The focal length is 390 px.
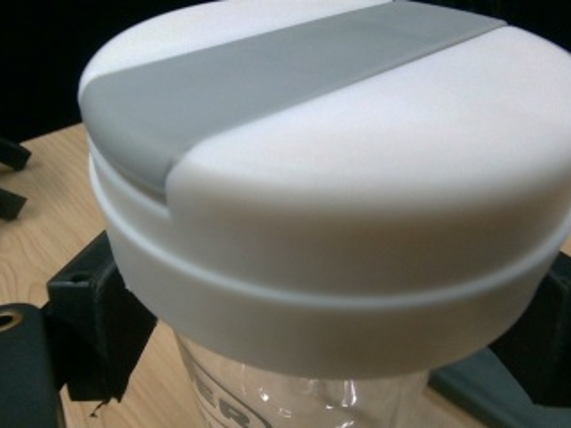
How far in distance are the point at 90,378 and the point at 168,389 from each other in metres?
0.147

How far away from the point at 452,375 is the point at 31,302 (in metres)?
0.259

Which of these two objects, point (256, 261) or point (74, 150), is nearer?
point (256, 261)

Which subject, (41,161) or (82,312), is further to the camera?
(41,161)

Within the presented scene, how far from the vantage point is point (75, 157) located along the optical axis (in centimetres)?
41.3

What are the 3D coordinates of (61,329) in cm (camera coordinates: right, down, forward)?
(-3.9, 2.0, 6.6)

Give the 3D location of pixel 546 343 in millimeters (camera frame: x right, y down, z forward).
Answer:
(47, 23, 72)

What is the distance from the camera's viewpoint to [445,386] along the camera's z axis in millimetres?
193

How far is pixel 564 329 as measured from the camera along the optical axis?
6.9 cm

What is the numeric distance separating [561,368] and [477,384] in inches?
5.27

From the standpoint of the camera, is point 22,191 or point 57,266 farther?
point 22,191

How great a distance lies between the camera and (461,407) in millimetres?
191

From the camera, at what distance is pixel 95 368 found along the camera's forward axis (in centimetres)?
6.8

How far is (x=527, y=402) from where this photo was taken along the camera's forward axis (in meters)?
0.178

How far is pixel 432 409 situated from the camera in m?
0.193

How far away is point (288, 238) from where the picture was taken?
0.041m

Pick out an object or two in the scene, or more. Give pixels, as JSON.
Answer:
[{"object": "clear jar", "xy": [311, 393]}]

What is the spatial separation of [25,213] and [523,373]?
14.84 inches
